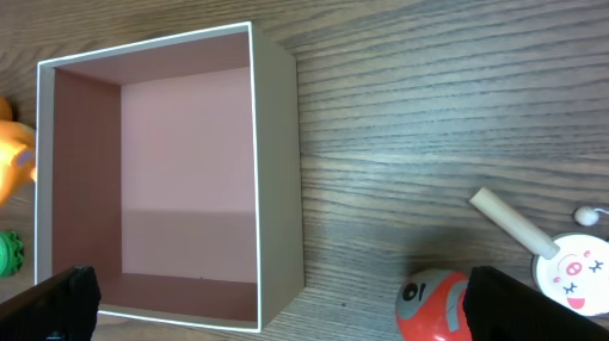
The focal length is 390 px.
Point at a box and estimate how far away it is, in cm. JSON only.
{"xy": [168, 185], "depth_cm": 36.4}
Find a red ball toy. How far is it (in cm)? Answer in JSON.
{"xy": [431, 321], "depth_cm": 22.4}
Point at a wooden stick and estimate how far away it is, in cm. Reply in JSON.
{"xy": [520, 227], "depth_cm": 24.8}
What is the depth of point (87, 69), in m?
0.328
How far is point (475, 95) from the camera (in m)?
0.276
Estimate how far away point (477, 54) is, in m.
0.277
